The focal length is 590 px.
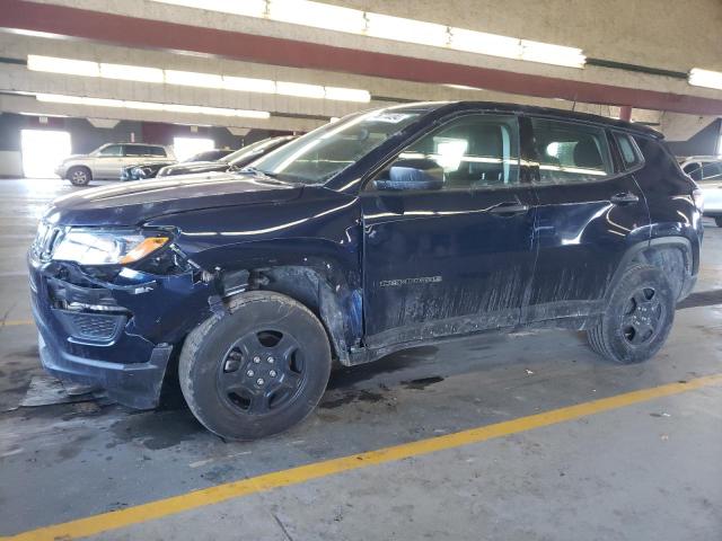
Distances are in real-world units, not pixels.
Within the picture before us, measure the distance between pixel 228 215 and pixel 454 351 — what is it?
2.41 m

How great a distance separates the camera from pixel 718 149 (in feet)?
92.0

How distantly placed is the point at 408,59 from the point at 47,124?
24.2 meters

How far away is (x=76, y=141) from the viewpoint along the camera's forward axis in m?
30.6

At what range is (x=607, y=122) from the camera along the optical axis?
4246 mm

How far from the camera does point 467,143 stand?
360cm

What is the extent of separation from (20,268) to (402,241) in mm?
5902

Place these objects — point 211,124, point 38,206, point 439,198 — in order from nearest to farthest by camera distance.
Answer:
point 439,198
point 38,206
point 211,124

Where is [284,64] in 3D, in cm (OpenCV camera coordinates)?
(-154, -416, 1184)

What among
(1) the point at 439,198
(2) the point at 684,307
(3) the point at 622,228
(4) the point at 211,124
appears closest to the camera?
(1) the point at 439,198

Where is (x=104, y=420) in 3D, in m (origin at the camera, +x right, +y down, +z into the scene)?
(-1.42, 0.83, 3.24)

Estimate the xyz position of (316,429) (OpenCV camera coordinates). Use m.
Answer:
(-0.24, 0.87, 3.20)

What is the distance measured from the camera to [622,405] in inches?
143

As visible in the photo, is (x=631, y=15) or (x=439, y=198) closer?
(x=439, y=198)

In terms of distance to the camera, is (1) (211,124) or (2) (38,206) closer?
(2) (38,206)

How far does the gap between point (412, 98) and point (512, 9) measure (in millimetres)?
9066

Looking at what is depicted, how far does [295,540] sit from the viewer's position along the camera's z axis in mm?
2262

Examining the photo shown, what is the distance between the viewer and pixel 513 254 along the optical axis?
11.7 ft

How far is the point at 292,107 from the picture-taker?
22719mm

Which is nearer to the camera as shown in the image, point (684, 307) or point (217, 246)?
point (217, 246)

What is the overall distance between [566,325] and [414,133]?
1.71 m

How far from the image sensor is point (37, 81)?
19828 millimetres

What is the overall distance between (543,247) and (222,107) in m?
20.2
